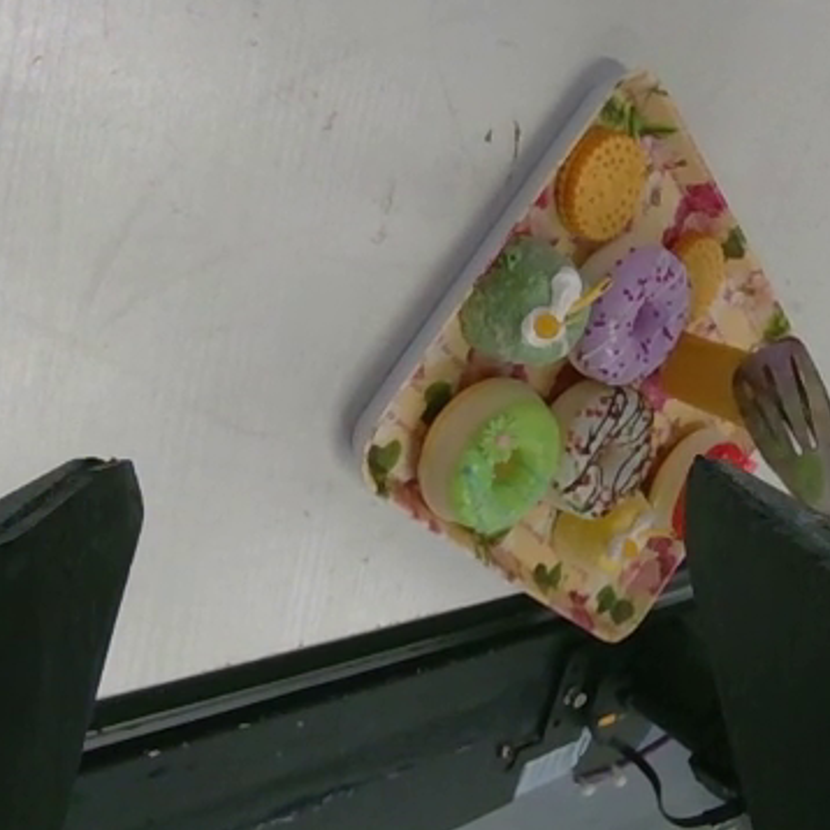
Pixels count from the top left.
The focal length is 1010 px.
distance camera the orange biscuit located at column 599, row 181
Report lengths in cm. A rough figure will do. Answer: About 43cm.
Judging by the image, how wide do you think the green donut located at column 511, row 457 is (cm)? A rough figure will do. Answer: About 6cm.
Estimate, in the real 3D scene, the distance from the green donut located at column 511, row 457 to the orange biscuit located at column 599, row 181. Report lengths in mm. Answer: About 125mm.
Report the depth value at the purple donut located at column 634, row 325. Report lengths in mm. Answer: About 456mm.
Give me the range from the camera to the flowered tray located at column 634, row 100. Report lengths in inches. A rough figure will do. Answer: About 17in.
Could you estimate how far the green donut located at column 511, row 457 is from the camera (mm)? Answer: About 442mm.
